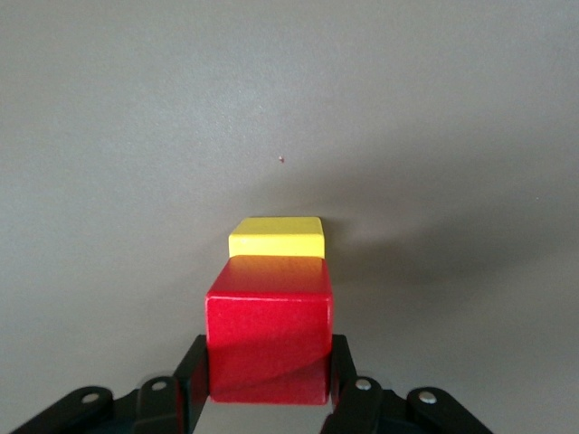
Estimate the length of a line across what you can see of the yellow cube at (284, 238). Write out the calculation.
Actual size ≈ 5.1 cm
Endpoints: (229, 238), (324, 238)
Size in the image = 324 - 229 = 95 px
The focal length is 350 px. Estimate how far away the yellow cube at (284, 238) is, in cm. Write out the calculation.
Depth = focal length * actual size / size in the image = 350 * 5.1 / 95 = 18.8 cm
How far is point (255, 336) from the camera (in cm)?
14.0
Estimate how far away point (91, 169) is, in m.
0.226
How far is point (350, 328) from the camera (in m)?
0.243
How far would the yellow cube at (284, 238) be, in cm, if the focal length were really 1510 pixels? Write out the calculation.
Depth = focal length * actual size / size in the image = 1510 * 5.1 / 95 = 81.1 cm
